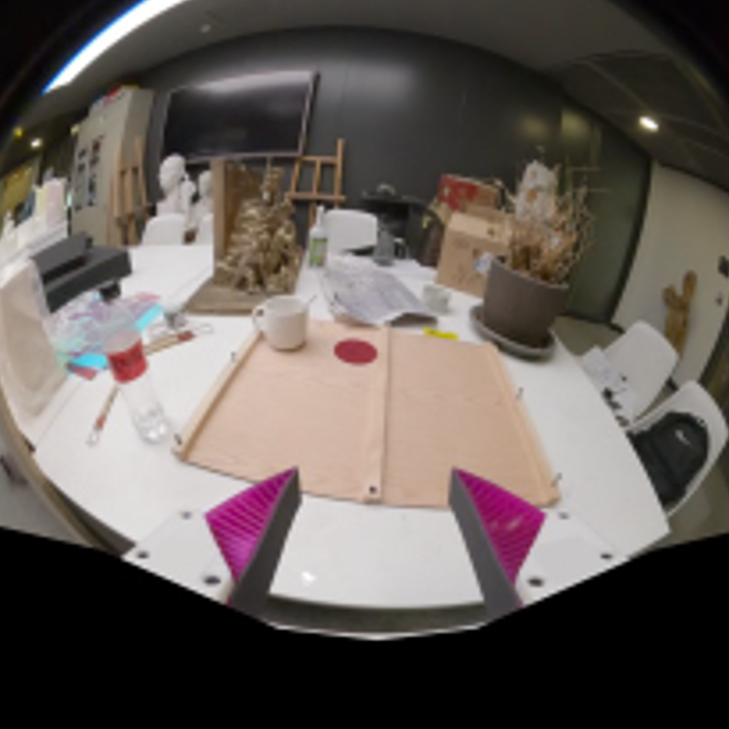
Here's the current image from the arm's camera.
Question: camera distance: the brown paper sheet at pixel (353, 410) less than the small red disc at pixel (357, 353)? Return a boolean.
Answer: True

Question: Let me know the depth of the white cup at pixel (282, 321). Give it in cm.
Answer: 56.8

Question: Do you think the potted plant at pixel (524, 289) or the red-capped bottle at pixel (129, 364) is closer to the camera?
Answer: red-capped bottle

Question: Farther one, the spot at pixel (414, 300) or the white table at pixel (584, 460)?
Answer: spot at pixel (414, 300)

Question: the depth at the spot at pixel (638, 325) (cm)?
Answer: 109.6

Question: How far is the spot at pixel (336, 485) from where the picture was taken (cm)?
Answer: 38.1

